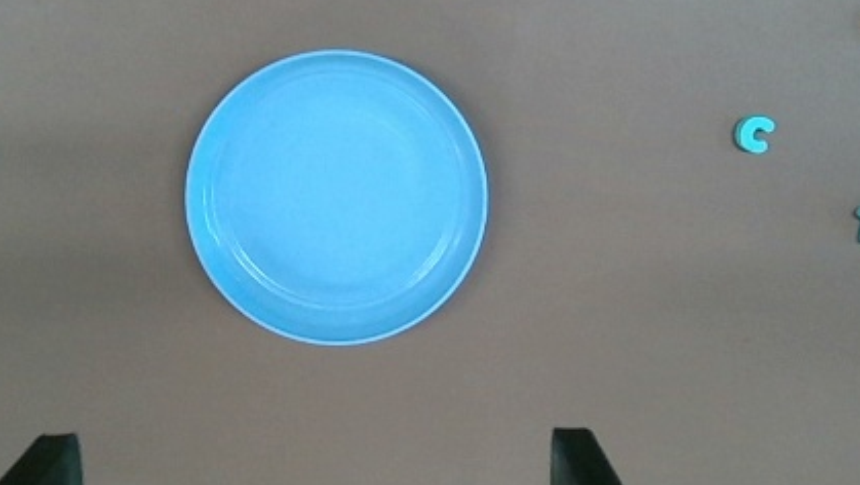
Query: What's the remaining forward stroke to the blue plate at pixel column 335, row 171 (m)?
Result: 0.376
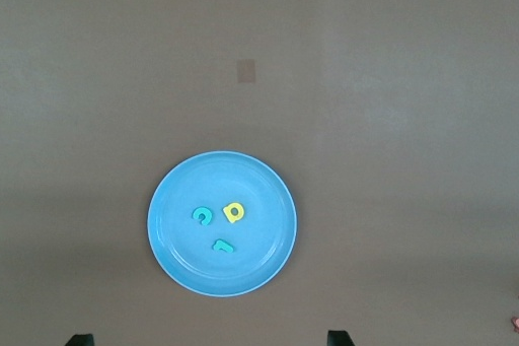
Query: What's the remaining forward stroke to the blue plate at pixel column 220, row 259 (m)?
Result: 0.379
